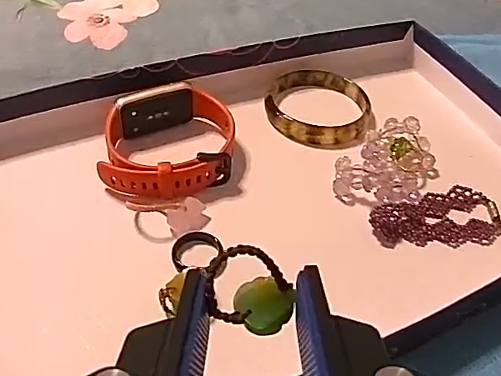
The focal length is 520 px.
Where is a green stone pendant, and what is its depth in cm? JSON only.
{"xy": [264, 306], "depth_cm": 12.2}
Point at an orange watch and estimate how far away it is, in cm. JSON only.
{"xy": [143, 114], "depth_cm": 26.3}
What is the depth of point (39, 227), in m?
0.222
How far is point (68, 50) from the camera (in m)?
0.446
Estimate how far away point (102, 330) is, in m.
0.186
